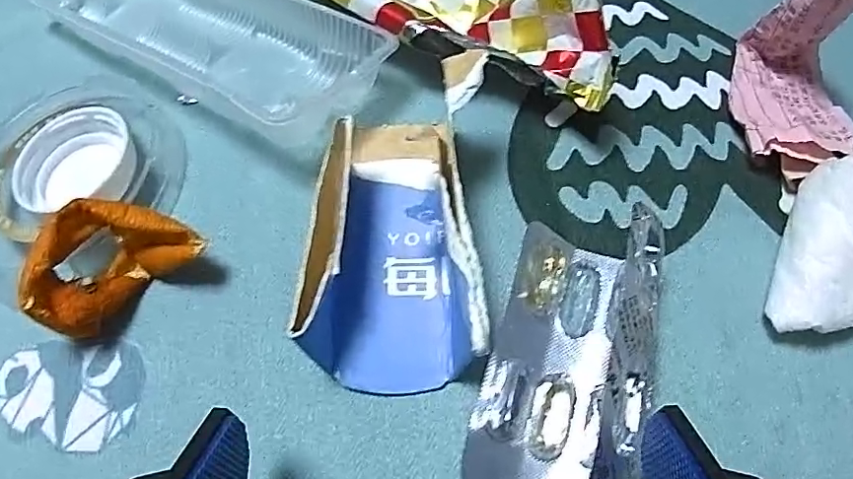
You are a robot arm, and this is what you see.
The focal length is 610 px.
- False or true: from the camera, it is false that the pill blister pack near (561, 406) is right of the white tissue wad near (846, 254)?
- True.
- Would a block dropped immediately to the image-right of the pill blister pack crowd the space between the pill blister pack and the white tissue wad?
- Yes.
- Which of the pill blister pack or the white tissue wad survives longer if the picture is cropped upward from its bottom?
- The white tissue wad.
